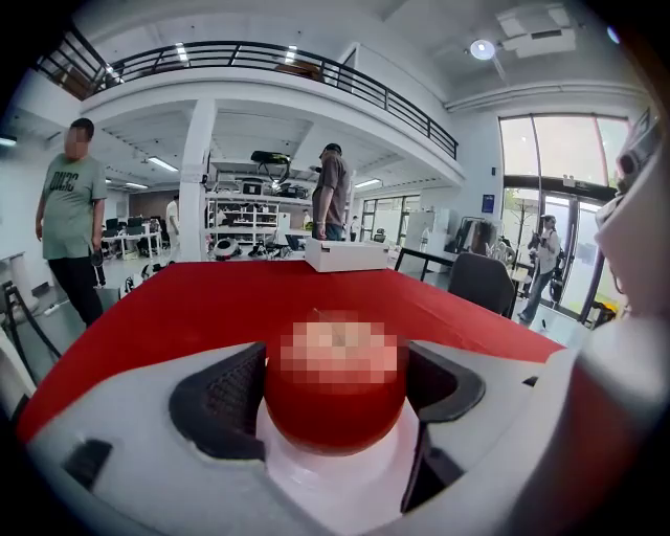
Question: Is pixel (196, 317) or is pixel (431, 176) the farther one from the camera?
Answer: Pixel (431, 176)

Question: Identify the one closer to the camera: pixel (216, 338) or pixel (247, 137).
Answer: Pixel (216, 338)

Question: Going by depth from the camera, is pixel (366, 152) the nearer one relative to pixel (342, 164)?
Answer: No

Question: Find the distance between pixel (235, 270) and the camera. Report lengths in cm.
Answer: 37.9 cm

Question: Estimate how far pixel (196, 317) lies from pixel (366, 152) in the physical scene. Report lengths in cm.
Answer: 381.9 cm

